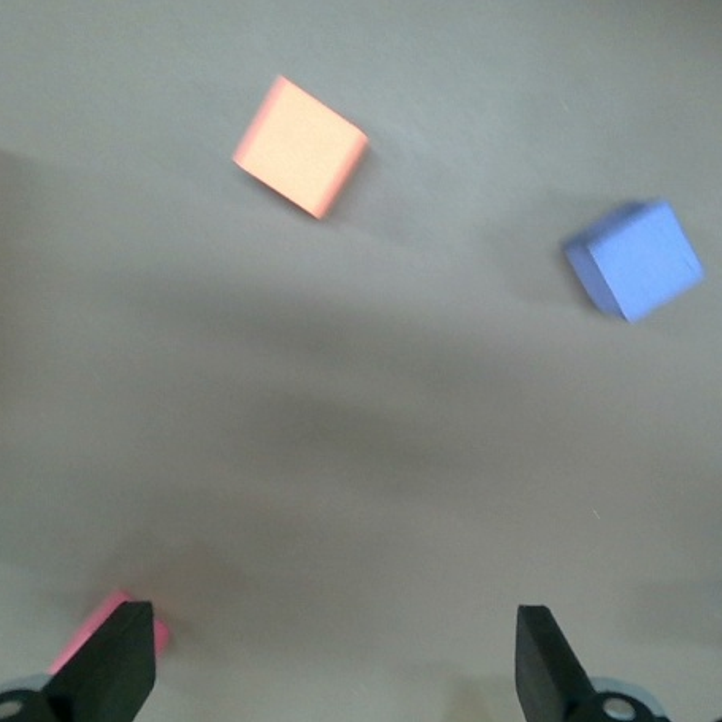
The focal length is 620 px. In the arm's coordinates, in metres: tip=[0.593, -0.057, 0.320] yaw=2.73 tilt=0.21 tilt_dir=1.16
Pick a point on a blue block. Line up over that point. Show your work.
Blue block: at (633, 261)
Spot straight below the gripper: (362, 340)
Gap right in the image ≈ 0.181 m
Gap up in the image ≈ 0.065 m
Image right, in the arm's axes = (cos(yaw), sin(yaw)) = (cos(2.73), sin(2.73)) = (-0.916, 0.400)
Image up, in the arm's axes = (-sin(yaw), cos(yaw)) = (-0.400, -0.916)
Move = gap right * image right + gap up * image up = 0.181 * (-0.916, 0.400) + 0.065 * (-0.400, -0.916) = (-0.192, 0.013) m
Goal = tip + move = (0.593, -0.057) + (-0.192, 0.013) = (0.401, -0.044) m
Distance to move = sqrt((-0.192)^2 + 0.013^2) = 0.192 m
Already lined up (within 0.02 m)? 0.192 >= 0.02, so no
